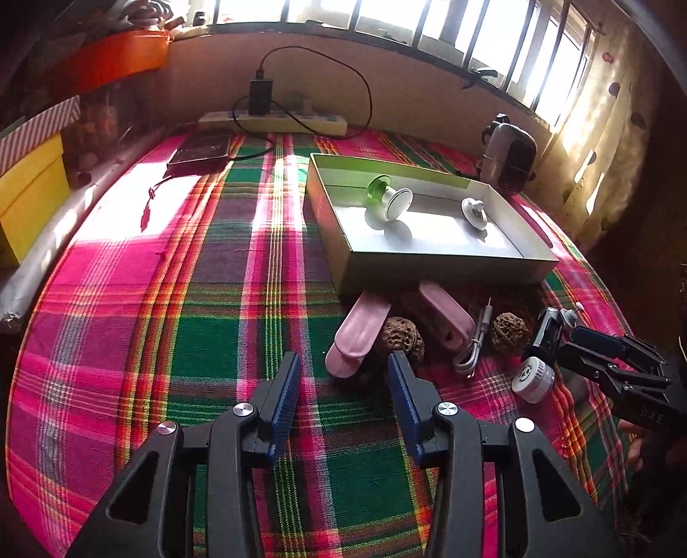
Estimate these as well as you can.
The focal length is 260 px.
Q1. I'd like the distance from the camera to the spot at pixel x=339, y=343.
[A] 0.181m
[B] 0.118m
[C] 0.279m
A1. B

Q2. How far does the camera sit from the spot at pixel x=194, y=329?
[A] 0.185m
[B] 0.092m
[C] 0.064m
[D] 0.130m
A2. D

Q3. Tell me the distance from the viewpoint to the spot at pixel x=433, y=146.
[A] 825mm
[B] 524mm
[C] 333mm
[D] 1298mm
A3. B

